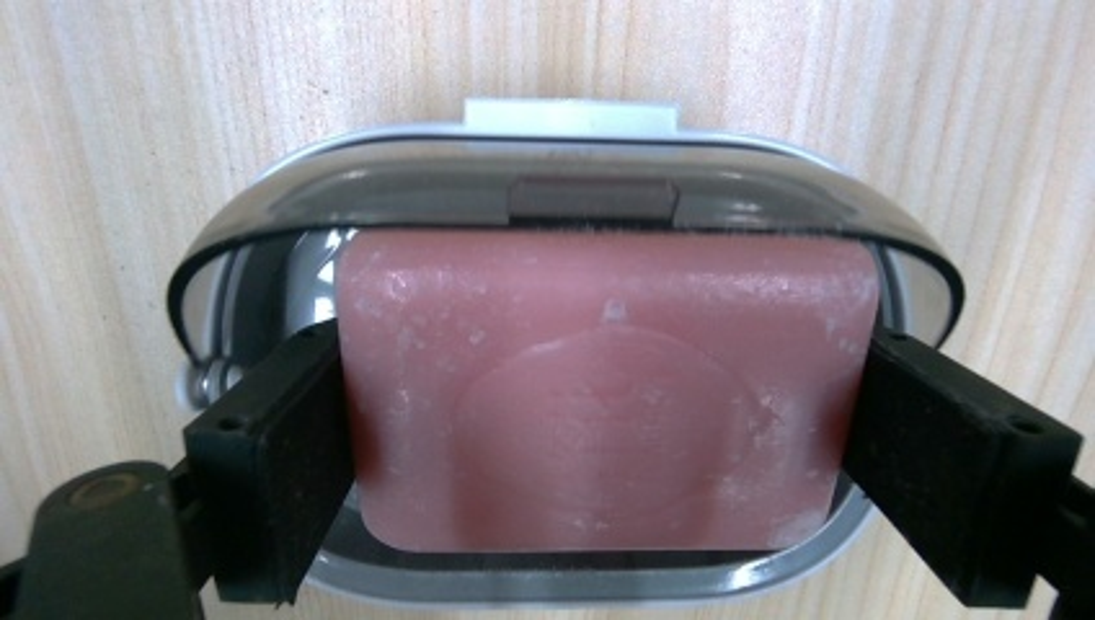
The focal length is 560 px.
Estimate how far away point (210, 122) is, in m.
0.127
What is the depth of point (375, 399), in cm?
7.4
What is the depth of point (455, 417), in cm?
7.4
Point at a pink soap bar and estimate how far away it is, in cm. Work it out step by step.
Position in the image: (603, 378)
Edge pixels: (349, 390), (856, 390)
Size in the image = 856 − 349 = 507 px
Actual size ≈ 6.8 cm
Distance = focal length × actual size / size in the image = 560 × 6.8 / 507 = 7.5 cm
